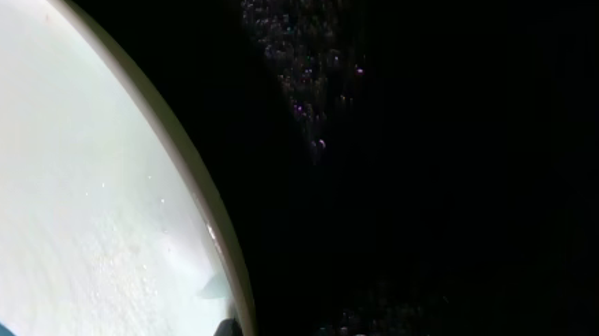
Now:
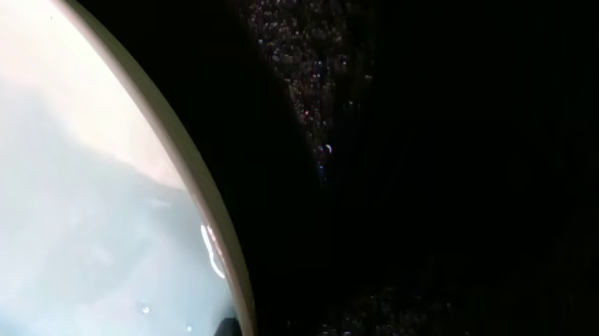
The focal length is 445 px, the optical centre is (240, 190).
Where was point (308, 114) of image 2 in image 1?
[301, 109]
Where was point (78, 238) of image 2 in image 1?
[73, 237]
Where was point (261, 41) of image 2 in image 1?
[253, 38]
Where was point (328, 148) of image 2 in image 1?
[322, 143]
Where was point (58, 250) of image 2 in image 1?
[53, 250]
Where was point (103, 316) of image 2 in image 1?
[99, 314]
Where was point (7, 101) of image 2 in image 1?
[0, 101]
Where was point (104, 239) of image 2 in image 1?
[99, 238]
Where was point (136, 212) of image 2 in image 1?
[130, 210]
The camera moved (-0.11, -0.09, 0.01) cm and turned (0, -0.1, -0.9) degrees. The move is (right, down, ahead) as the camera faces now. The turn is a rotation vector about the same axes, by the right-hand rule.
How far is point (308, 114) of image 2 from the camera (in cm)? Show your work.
In image 1: (301, 109)
Lens distortion: small
Without the rotation = (301, 109) rotated by (0, 0.1, 0.9) degrees = (303, 110)
Shift in x = 303 - 308 = -5 px, too small to triangulate
Depth ≈ 8.4 cm
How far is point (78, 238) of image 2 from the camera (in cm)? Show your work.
In image 1: (73, 237)
Lens distortion: small
Without the rotation = (73, 237) rotated by (0, 0.1, 0.9) degrees = (73, 234)
Shift in x = 73 - 78 = -5 px, too small to triangulate
Depth ≈ 10.7 cm
